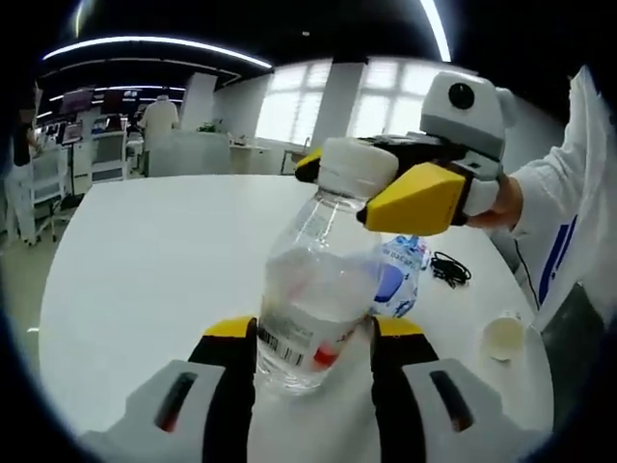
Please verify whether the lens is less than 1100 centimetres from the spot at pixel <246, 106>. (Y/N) Y.
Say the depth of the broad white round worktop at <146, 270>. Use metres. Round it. It's roughly 0.19 metres from the lens.
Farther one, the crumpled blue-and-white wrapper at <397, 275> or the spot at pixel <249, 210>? The spot at pixel <249, 210> lies farther out.
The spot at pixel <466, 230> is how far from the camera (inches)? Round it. Estimated at 40 inches.
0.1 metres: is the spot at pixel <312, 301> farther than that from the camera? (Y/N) N.
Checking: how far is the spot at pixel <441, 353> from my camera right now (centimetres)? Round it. Estimated at 18 centimetres.
